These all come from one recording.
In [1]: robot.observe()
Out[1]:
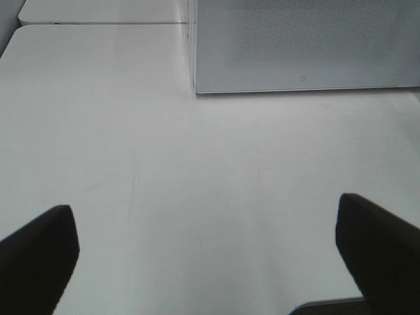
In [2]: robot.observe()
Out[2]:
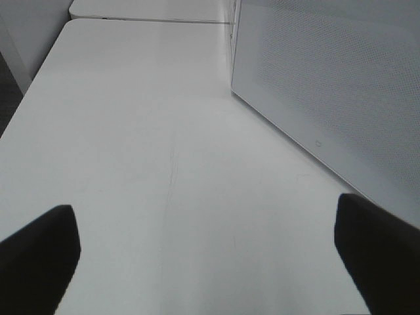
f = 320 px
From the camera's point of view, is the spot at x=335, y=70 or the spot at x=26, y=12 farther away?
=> The spot at x=26, y=12
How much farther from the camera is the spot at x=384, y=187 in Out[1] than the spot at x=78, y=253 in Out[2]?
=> 322 millimetres
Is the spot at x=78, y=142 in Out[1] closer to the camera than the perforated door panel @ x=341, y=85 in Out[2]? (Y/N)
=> N
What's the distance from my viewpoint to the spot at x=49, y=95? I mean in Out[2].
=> Around 554 millimetres
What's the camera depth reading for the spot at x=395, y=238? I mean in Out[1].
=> Around 89 millimetres
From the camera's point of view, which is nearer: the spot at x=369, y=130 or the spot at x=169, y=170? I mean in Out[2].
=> The spot at x=369, y=130
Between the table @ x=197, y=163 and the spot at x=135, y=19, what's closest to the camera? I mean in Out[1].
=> The table @ x=197, y=163
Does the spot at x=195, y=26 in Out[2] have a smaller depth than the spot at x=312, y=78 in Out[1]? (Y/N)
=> N
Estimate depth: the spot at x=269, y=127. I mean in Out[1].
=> Around 513 millimetres
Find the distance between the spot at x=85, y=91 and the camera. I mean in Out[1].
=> Around 558 millimetres
